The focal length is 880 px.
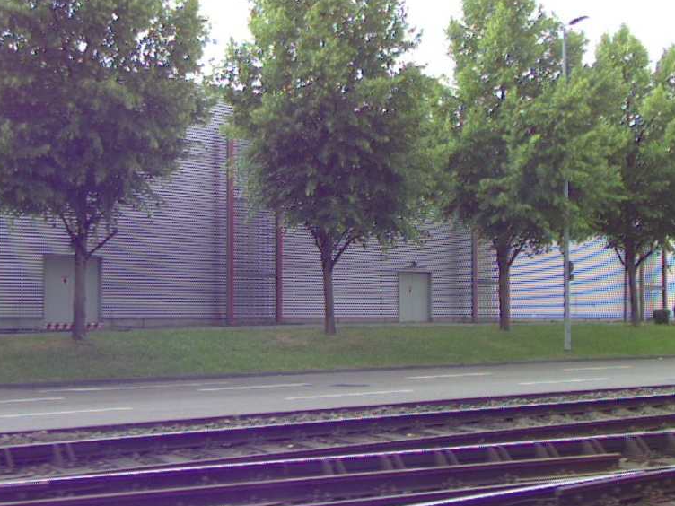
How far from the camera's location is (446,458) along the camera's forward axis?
8.11 metres

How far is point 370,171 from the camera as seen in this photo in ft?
92.0

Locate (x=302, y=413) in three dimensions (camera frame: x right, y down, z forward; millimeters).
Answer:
(-439, 1879, 10917)

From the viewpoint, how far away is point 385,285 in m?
41.5

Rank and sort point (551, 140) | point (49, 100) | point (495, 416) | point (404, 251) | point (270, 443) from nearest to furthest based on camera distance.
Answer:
point (270, 443) → point (495, 416) → point (49, 100) → point (551, 140) → point (404, 251)

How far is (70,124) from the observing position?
19843 millimetres

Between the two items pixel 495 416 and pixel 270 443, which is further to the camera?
pixel 495 416

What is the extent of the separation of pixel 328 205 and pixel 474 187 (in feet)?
24.7

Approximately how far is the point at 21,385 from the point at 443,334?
17.0 meters

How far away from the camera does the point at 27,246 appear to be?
28723 millimetres

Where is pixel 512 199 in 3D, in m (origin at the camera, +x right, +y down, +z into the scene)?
(5.66, -1.70, 31.97)

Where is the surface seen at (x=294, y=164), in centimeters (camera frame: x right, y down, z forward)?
(-135, -255, 2716)

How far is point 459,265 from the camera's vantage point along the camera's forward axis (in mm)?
45102

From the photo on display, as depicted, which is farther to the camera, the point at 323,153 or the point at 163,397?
the point at 323,153

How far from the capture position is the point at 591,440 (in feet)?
29.9

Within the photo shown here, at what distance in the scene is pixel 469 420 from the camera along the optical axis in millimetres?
11533

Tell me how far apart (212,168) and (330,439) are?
85.3ft

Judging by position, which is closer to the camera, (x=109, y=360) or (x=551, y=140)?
(x=109, y=360)

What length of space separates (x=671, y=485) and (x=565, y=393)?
6.83 meters

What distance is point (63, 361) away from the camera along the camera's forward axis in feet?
66.3

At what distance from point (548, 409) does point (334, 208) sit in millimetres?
14525

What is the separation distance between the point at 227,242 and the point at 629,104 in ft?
61.5

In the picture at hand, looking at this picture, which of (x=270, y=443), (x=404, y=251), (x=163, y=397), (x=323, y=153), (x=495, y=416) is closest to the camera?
(x=270, y=443)
